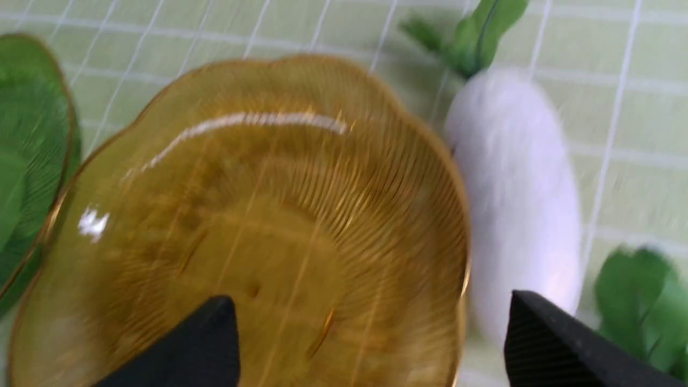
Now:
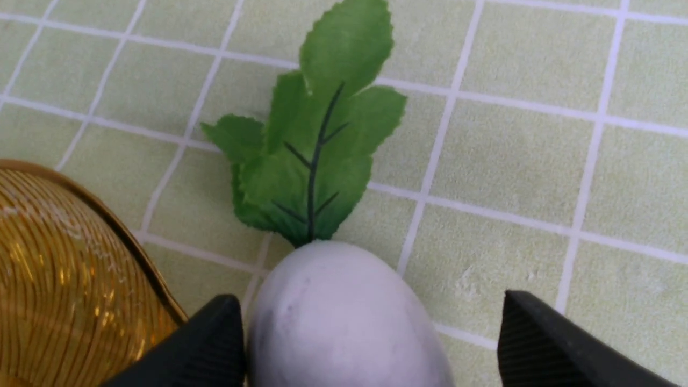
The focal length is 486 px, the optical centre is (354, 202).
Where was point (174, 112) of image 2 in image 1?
[368, 37]
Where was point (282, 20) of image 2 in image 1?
out of view
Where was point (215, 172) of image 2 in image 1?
[398, 66]
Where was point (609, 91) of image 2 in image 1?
out of view
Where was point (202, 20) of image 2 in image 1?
out of view
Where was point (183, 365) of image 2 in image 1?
on the gripper
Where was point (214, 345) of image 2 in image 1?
on the gripper
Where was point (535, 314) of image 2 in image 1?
on the gripper
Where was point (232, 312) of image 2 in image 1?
on the gripper
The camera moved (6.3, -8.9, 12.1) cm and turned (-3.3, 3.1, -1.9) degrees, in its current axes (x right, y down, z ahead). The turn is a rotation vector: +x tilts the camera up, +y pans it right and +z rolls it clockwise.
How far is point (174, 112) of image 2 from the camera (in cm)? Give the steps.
Same point in image 1: (368, 37)
Lens distortion: small
Corrected for the turn = (368, 37) rotated by (3.3, -3.1, 1.9) degrees = (348, 5)
Shift in x = 348 - 174 = 174 px
Pixels from centre = 348 - 354 = -6 px
Depth = (focal length * move right - pixels from centre * move ahead) / shift = (486 * 6.3 - (-6) * 12.1) / 174 = (3061.8 - (-72.6)) / 174 = 3134.4 / 174 = 18.0 cm
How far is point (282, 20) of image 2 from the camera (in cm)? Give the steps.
Same point in image 1: out of view, so can't triangulate
Estimated depth ~ 18.4 cm
